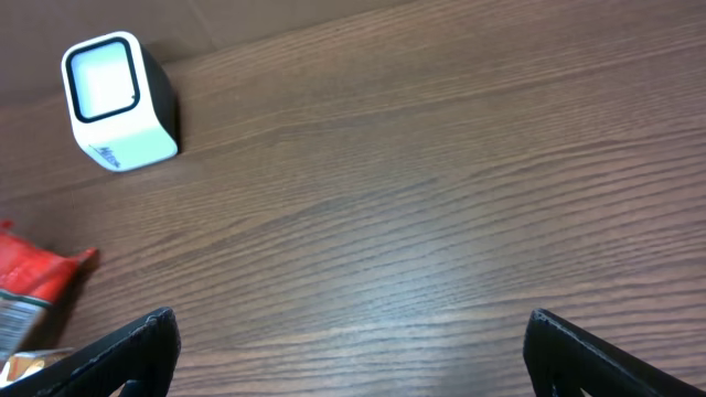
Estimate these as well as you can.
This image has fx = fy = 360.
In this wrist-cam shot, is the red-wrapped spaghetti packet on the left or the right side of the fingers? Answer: left
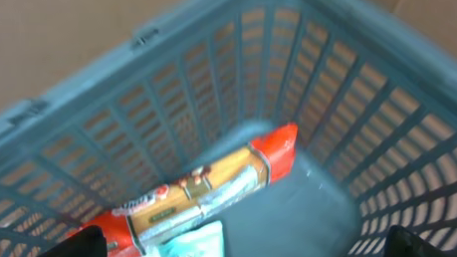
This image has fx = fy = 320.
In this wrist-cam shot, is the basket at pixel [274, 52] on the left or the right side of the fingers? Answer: right
